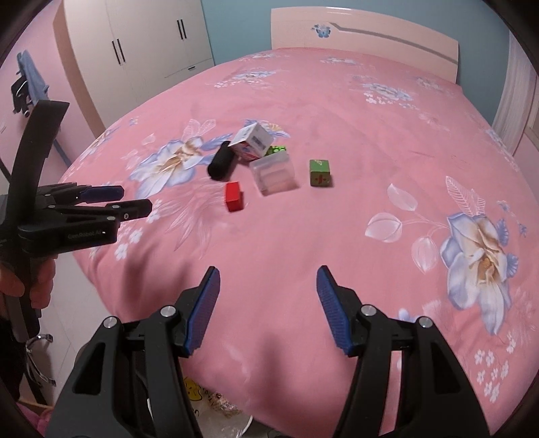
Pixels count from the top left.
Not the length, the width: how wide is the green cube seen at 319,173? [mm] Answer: 31 mm.
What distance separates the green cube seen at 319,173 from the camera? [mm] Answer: 289 mm.
